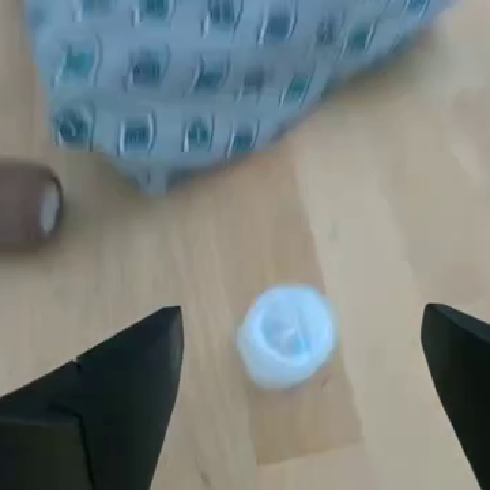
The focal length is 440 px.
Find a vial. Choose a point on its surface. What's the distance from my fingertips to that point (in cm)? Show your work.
Where the fingertips would meet: pixel (299, 321), depth ≈ 10.9 cm
Vial: pixel (286, 335), depth ≈ 20.5 cm
Forward = object depth − fingertip depth = 20.5 − 10.9 = 9.6 cm
Right of the fingertips ≈ 0.3 cm
Down from the fingertips ≈ 2.3 cm
Distance = √(forward² + right² + down²) = √(9.6² + 0.3² + 2.3²) = 9.9 cm
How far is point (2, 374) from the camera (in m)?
0.20
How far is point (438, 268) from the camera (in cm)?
23.2
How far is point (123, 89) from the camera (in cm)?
19.4
